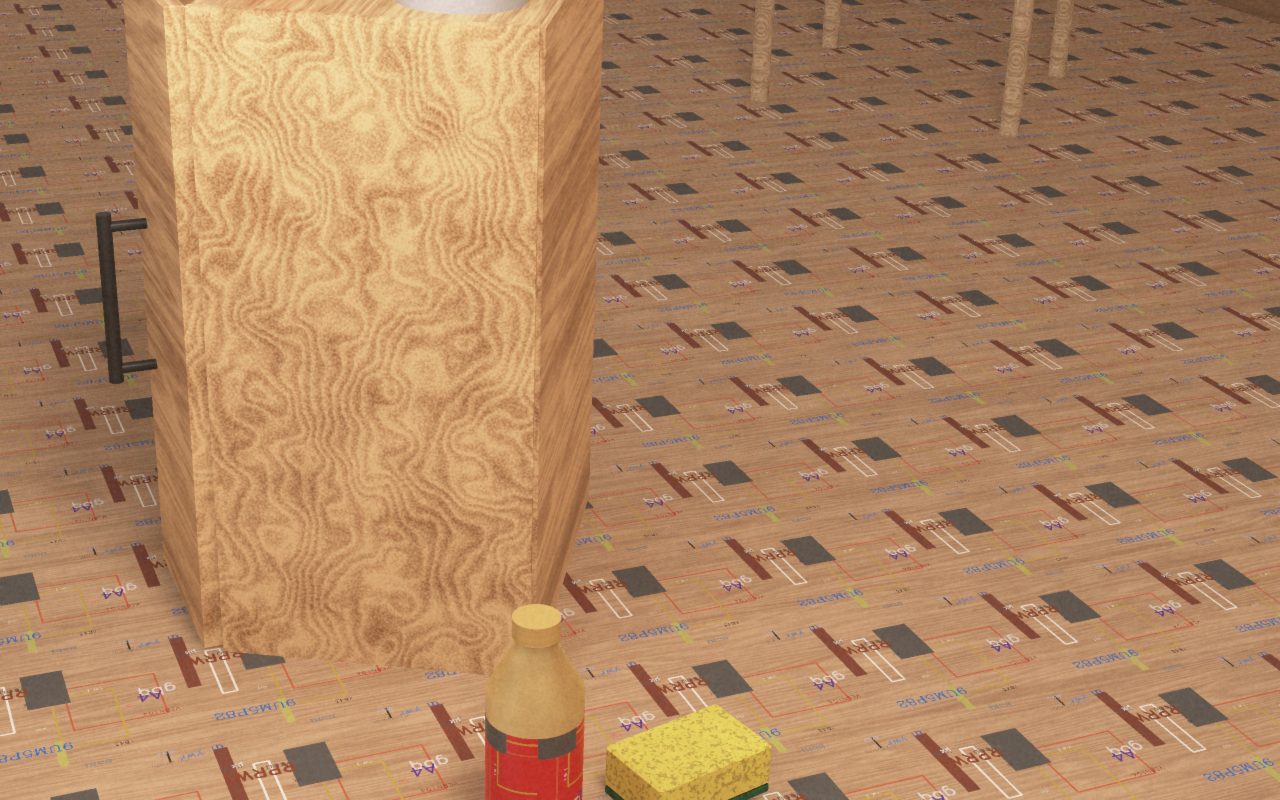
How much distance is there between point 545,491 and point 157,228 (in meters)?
0.332

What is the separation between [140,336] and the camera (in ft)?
6.469

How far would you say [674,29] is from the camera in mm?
3299

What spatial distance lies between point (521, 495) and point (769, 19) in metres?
1.643

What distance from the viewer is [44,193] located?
7.798ft

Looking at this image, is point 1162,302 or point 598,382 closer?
point 598,382

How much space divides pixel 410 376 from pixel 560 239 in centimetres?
14.7

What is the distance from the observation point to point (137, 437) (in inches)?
69.07

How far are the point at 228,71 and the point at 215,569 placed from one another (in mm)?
373

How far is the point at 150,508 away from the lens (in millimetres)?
1629

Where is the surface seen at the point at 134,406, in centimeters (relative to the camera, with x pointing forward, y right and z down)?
(181.6, -47.7, 0.6)

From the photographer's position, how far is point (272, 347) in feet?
4.339

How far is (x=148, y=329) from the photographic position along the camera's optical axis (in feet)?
4.788

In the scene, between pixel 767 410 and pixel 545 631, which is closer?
pixel 545 631

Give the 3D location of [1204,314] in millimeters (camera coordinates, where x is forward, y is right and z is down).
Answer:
(2142, 628, -95)

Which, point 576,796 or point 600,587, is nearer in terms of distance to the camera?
point 576,796

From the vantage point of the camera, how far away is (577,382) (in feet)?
5.023
